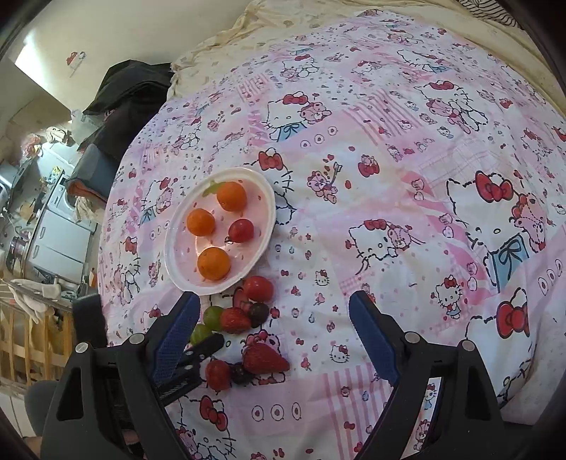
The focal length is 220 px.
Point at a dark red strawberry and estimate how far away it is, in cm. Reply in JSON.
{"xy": [260, 358], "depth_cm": 18.2}
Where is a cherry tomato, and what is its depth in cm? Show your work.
Location: (258, 288)
Opposite edges: (243, 288), (273, 288)
Apparent span = 273 - 243 = 30 px
Real span ≈ 3.3 cm
Distance = focal length * real span / apparent span = 220 * 3.3 / 30 = 24.2 cm
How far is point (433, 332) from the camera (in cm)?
13.7
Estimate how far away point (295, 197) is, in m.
0.276
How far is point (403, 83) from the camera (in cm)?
24.7
